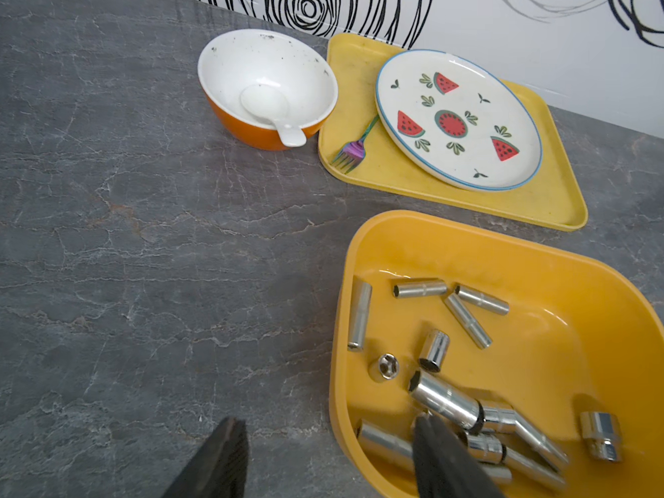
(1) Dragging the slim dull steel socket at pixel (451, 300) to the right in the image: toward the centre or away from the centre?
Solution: away from the centre
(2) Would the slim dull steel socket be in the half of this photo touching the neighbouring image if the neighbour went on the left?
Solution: no
